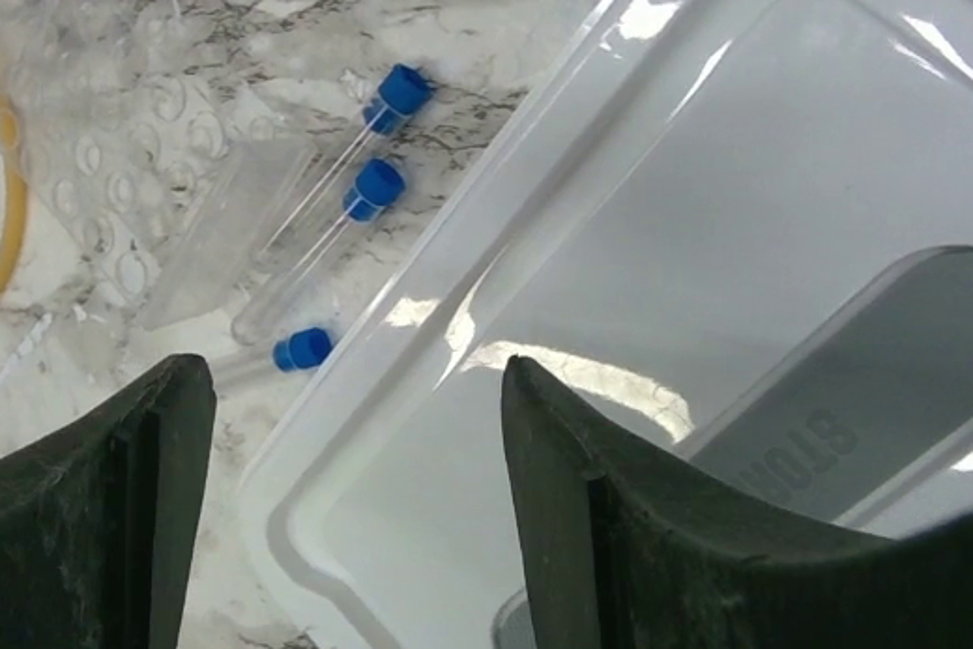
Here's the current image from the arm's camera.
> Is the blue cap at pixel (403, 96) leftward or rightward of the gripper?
Right.
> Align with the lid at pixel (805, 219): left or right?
Right.
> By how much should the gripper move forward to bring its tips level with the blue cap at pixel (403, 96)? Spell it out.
Eleven centimetres.
